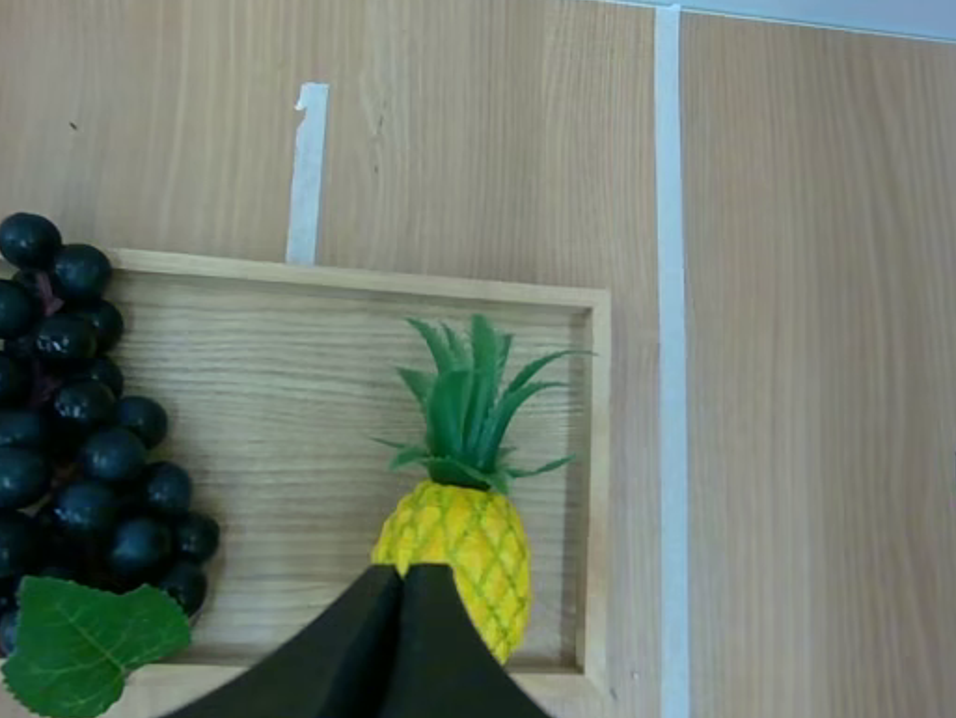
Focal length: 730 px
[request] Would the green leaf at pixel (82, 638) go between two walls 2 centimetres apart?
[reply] no
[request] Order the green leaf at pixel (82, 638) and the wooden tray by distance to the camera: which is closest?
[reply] the green leaf
